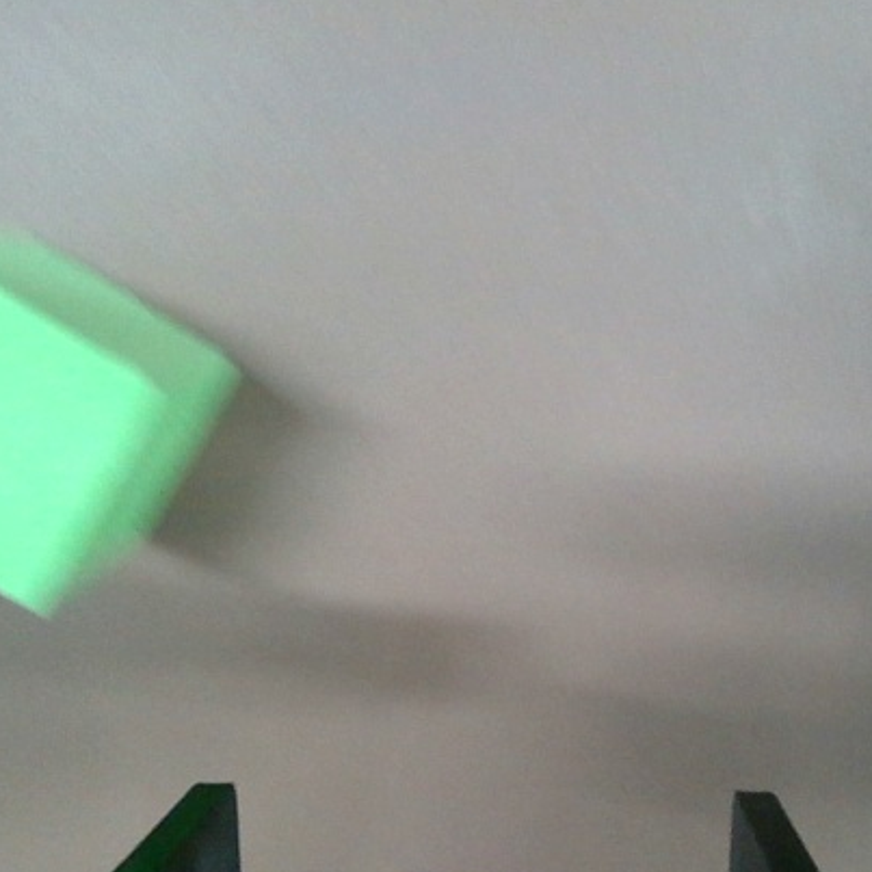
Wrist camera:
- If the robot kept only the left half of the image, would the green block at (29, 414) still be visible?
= yes
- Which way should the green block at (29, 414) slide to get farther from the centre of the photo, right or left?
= left
